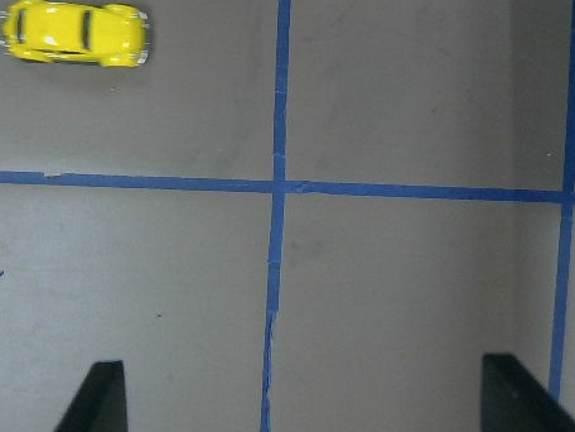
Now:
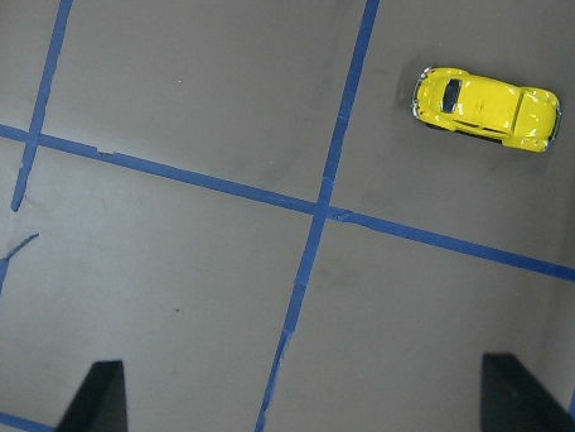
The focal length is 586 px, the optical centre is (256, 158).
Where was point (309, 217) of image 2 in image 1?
[269, 196]
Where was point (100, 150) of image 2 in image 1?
[47, 175]
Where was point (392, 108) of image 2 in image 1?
[326, 72]
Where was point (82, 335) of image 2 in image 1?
[70, 362]
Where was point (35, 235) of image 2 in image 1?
[0, 273]
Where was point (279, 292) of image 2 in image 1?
[255, 275]
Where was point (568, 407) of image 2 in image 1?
[552, 322]
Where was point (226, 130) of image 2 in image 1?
[169, 128]
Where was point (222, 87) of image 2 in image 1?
[156, 86]
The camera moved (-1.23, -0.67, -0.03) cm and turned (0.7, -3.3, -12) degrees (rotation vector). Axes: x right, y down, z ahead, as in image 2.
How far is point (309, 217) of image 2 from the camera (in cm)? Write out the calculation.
In image 1: (269, 196)
Lens distortion: small
With the camera's turn undone = (269, 196) rotated by (-0.7, 3.3, 12) degrees = (294, 209)
Disparity in x = 294 - 309 = -15 px
Pixels from centre = 294 - 256 = 38 px
Depth = (focal length · move right - pixels from centre · move ahead) / disparity = (586 · (-1.23) - 38 · (-0.03)) / (-15) = (-720.78 - (-1.14)) / (-15) = -719.64 / (-15) = 48.0 cm
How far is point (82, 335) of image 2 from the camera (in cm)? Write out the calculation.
In image 1: (70, 362)
Lens distortion: small
With the camera's turn undone = (70, 362) rotated by (-0.7, 3.3, 12) degrees = (67, 327)
Disparity in x = 67 - 82 = -15 px
Pixels from centre = 67 - 256 = -189 px
Depth = (focal length · move right - pixels from centre · move ahead) / disparity = (586 · (-1.23) - (-189) · (-0.03)) / (-15) = (-720.78 - 5.67) / (-15) = -726.45 / (-15) = 48.4 cm
